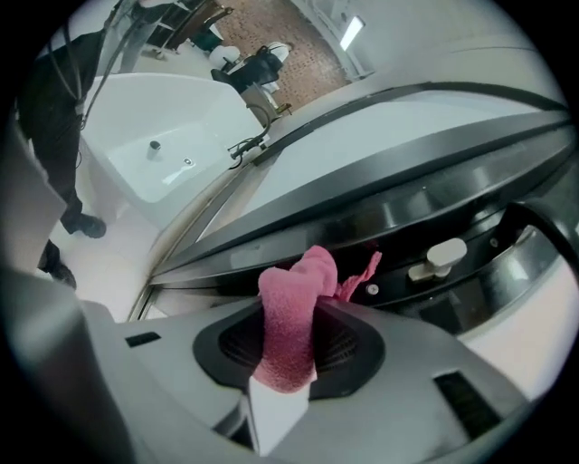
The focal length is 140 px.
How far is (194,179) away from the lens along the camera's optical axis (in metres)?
0.426

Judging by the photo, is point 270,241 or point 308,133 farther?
point 308,133

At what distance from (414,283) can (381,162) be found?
110mm

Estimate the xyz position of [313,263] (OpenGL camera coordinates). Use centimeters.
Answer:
(1.8, -2.7, -10.7)

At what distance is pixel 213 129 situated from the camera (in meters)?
1.018

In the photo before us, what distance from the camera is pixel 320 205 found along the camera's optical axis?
0.126 metres

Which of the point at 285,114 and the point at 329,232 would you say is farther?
the point at 285,114

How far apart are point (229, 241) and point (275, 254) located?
89 millimetres

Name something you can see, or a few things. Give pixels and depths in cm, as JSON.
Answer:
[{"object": "pink fuzzy cloth", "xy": [291, 309], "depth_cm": 8.6}]

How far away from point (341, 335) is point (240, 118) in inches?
60.29

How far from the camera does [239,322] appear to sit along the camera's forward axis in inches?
2.44

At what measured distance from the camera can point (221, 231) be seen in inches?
8.82

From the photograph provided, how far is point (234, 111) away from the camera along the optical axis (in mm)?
980

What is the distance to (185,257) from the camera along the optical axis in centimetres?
23.9

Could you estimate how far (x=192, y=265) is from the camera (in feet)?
0.705

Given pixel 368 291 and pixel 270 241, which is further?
pixel 270 241

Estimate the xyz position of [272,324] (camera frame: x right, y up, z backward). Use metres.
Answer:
(-0.013, -0.068, -0.085)
